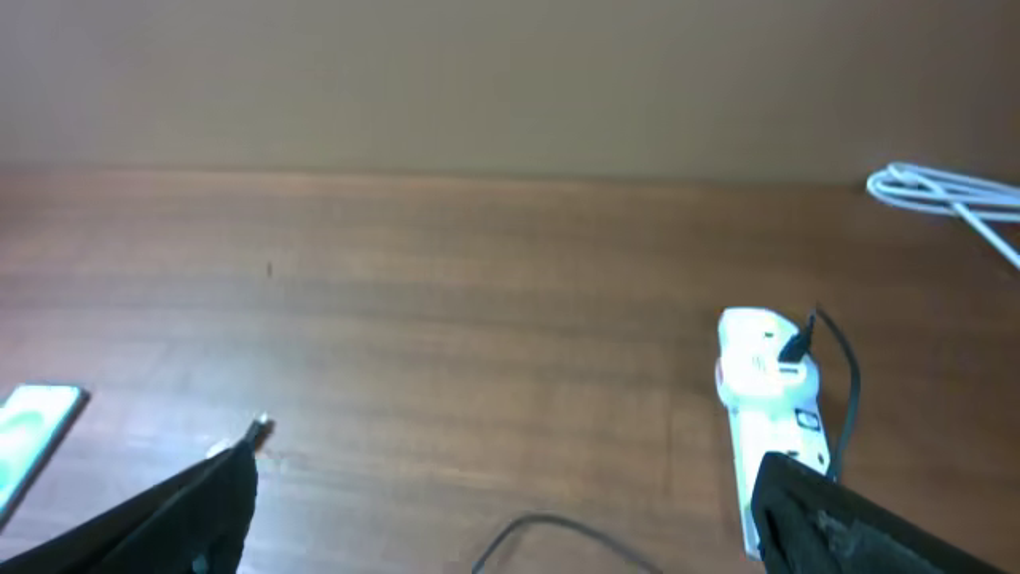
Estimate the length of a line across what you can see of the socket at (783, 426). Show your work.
Real size ≈ 7.1 cm
Edge pixels: (732, 436), (821, 420)
Size in the image = √((821 − 732)² + (436 − 420)²) = 90 px
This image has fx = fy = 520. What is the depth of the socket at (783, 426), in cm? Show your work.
Depth = focal length × real size / size in the image = 520 × 7.1 / 90 = 41.0 cm
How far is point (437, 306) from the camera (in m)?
0.523
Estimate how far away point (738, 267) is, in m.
0.534
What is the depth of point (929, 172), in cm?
57.0
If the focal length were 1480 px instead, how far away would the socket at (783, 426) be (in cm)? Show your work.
Depth = focal length × real size / size in the image = 1480 × 7.1 / 90 = 116.8 cm
